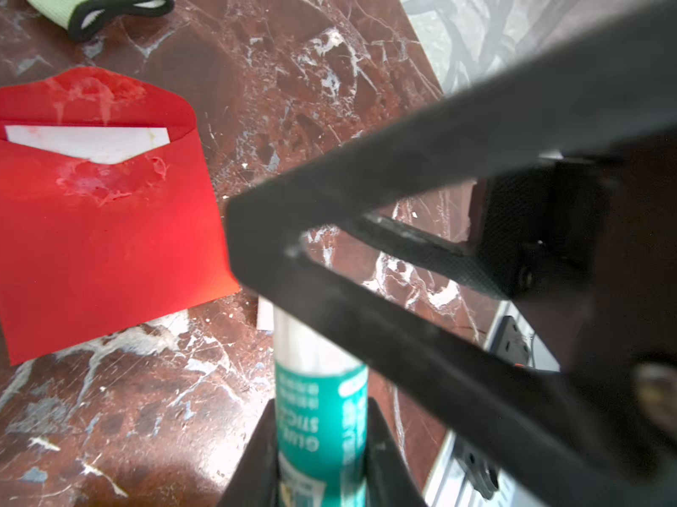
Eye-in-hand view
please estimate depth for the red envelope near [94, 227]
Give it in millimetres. About 146 millimetres.
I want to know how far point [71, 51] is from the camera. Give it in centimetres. About 15.7 centimetres.
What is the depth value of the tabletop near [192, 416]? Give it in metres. About 0.163 metres.
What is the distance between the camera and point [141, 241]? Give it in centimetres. About 16.0 centimetres.
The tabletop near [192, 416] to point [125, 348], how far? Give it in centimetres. About 5.3 centimetres.
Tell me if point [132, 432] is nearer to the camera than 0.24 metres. Yes.
